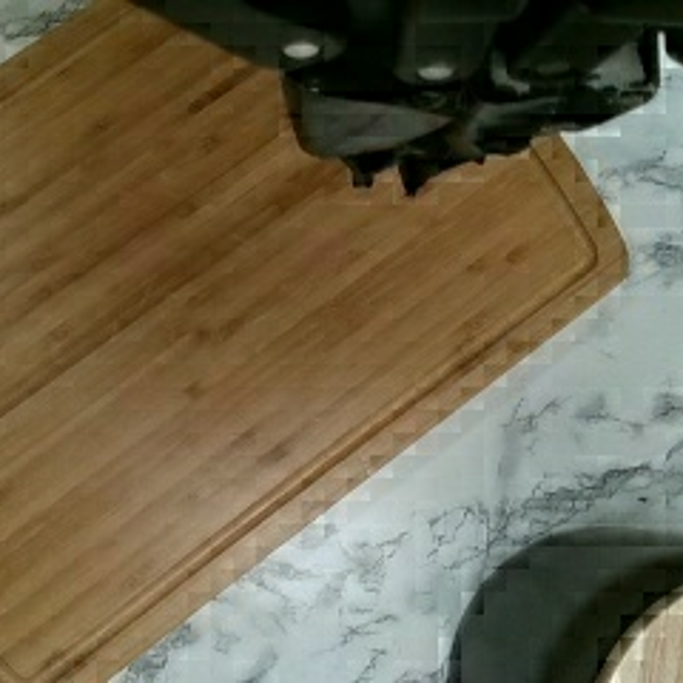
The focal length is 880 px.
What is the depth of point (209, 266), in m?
0.461
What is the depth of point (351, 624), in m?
0.443
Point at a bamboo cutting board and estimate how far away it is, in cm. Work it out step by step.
Position in the image: (160, 354)
Endpoints: (6, 59), (318, 511)
Span in the image = √((318 − 6)² + (511 − 59)²) = 549 px
Actual span ≈ 29.6 cm
Distance = focal length × actual span / span in the image = 880 × 29.6 / 549 = 47.4 cm
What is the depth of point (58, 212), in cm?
46.7
